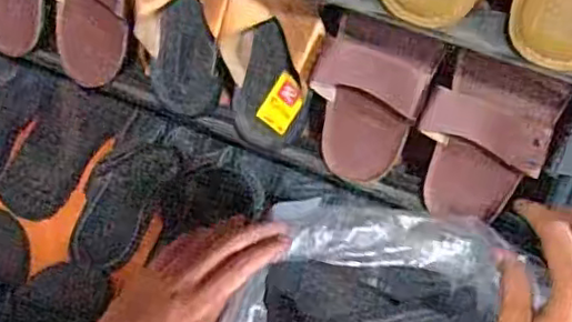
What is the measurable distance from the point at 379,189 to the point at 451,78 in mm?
143

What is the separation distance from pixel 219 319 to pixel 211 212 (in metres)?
0.318

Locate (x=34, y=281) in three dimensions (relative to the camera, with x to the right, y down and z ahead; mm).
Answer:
(-290, 139, 760)

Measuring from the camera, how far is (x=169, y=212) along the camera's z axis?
2.597 feet

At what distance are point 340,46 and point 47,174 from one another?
420 mm

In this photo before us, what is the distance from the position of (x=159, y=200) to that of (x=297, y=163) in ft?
0.571

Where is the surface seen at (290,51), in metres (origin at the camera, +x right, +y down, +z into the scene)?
(0.003, -0.102, 0.657)

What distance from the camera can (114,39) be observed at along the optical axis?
2.496ft

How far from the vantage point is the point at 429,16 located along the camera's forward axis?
0.542 metres

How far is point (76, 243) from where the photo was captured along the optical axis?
789 millimetres

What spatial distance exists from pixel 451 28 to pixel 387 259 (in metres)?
0.186

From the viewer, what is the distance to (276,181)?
0.820 metres

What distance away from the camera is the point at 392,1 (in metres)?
0.548

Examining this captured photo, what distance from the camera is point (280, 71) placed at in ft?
2.344

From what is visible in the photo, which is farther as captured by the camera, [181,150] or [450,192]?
[181,150]

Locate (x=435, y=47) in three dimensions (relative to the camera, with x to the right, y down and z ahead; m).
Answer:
(0.135, -0.102, 0.634)

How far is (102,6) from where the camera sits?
2.461 feet

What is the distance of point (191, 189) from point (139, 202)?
6.6 cm

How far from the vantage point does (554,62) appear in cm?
52.1
